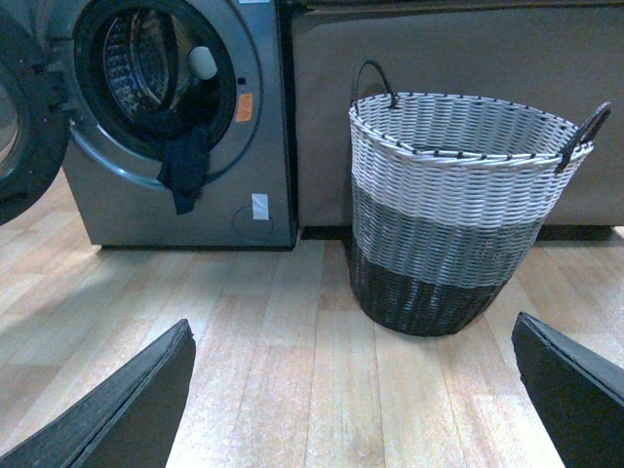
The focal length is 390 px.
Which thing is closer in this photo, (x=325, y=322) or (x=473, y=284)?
(x=473, y=284)

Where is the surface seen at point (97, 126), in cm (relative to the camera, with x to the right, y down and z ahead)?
(-51.6, -26.9, 92.2)

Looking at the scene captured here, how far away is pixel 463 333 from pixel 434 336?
6.8cm

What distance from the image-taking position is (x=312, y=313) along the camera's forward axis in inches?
35.85

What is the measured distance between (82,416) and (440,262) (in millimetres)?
698

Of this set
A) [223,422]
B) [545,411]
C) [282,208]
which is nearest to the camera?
[545,411]

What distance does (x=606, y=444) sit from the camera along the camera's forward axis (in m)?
0.074

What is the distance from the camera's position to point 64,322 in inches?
35.19

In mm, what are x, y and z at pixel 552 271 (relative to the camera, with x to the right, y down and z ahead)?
(635, 87, 1019)

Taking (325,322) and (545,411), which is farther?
(325,322)

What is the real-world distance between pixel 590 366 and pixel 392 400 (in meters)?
0.685

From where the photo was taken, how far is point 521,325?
0.098 m

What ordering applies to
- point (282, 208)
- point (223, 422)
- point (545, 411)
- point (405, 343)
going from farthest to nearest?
point (282, 208), point (405, 343), point (223, 422), point (545, 411)

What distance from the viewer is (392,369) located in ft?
2.517

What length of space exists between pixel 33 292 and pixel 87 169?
347mm

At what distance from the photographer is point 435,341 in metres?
0.829

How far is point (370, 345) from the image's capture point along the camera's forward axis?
32.36 inches

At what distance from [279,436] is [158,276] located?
0.582m

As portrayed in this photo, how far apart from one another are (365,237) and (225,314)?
38.0cm

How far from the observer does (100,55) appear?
2.883 feet

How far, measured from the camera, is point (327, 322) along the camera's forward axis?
884 mm

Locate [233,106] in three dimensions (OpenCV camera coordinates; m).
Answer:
(-0.185, -0.310, 0.909)

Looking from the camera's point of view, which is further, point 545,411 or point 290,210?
point 290,210
